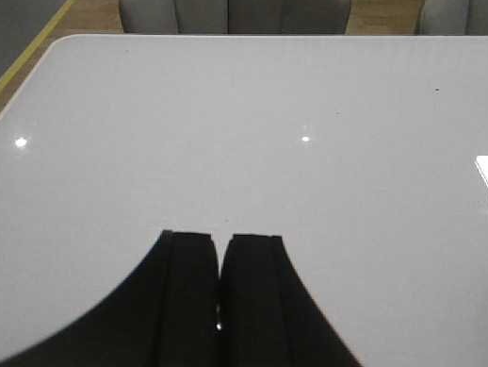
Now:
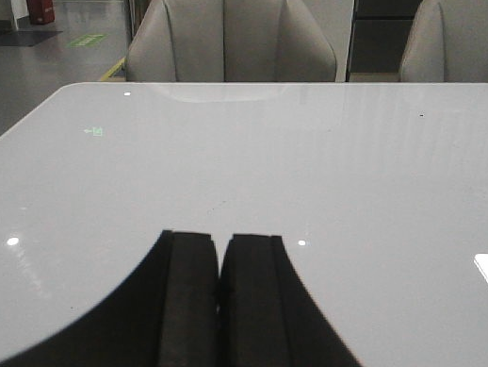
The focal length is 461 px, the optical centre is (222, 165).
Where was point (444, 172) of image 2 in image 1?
[451, 173]
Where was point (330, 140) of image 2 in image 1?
[337, 124]
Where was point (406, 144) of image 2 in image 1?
[415, 132]
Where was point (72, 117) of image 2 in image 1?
[68, 88]
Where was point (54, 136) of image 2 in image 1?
[52, 118]
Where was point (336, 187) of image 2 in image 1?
[340, 195]
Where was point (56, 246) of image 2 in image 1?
[65, 276]
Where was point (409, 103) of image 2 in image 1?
[424, 66]
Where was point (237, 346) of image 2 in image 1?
on the gripper
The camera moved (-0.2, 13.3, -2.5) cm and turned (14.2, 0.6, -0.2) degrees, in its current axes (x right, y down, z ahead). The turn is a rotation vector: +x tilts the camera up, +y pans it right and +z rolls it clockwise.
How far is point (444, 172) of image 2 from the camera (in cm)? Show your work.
Match in image 1: (451, 173)
Lens distortion: small
Corrected for the turn = (451, 173) rotated by (-14.2, -0.6, 0.2) degrees = (453, 291)
Disparity in y = 291 - 172 = 119 px
Pixels from centre = 291 - 165 = 126 px
Depth = (focal length × move down - pixels from centre × move ahead) / disparity = (461 × 13.3 - 126 × (-2.5)) / 119 = (6131.3 - (-315)) / 119 = 6446.3 / 119 = 54.2 cm
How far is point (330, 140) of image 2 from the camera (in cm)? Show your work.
Match in image 1: (337, 124)
Lens distortion: small
Corrected for the turn = (337, 124) rotated by (-14.2, -0.6, 0.2) degrees = (333, 239)
Disparity in y = 239 - 140 = 99 px
Pixels from centre = 239 - 165 = 74 px
Depth = (focal length × move down - pixels from centre × move ahead) / disparity = (461 × 13.3 - 74 × (-2.5)) / 99 = (6131.3 - (-185)) / 99 = 6316.3 / 99 = 63.8 cm
